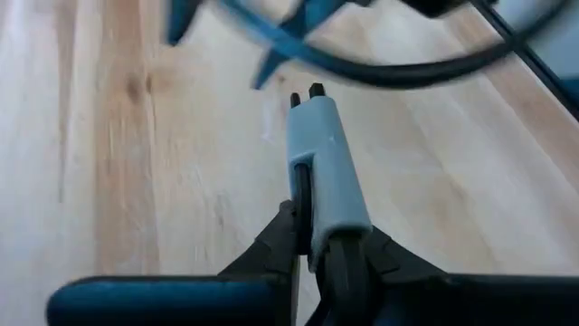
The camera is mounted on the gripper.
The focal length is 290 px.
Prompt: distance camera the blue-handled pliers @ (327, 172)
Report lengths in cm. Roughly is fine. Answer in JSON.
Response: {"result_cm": 8}

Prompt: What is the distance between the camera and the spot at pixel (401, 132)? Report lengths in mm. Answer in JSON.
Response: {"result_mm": 202}

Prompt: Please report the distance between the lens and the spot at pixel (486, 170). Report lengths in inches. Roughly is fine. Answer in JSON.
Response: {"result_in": 8}

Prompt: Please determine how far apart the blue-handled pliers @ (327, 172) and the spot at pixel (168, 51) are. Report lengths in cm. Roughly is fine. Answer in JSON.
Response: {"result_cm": 18}

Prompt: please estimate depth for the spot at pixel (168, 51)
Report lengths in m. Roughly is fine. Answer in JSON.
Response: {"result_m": 0.21}

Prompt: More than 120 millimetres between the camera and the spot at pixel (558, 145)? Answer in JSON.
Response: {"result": true}

